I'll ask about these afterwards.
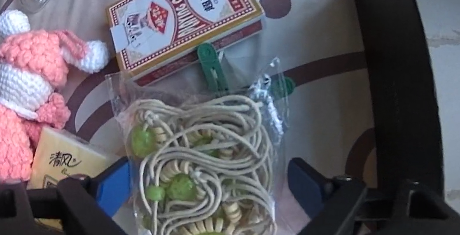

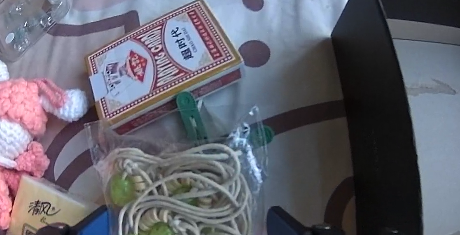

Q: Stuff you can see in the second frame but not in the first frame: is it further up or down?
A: up
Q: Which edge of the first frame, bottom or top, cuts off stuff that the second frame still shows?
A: top
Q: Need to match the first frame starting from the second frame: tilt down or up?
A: down
